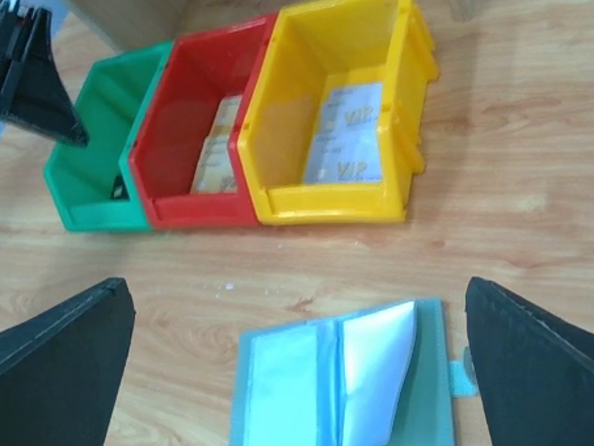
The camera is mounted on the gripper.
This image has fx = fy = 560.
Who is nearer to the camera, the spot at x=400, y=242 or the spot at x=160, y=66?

spot at x=400, y=242

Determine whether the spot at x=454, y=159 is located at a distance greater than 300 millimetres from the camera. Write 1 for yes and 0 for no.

1

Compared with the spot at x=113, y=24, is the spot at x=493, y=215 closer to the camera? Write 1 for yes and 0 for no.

1

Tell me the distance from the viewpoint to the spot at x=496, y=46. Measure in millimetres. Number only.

450

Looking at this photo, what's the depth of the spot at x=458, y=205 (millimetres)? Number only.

401

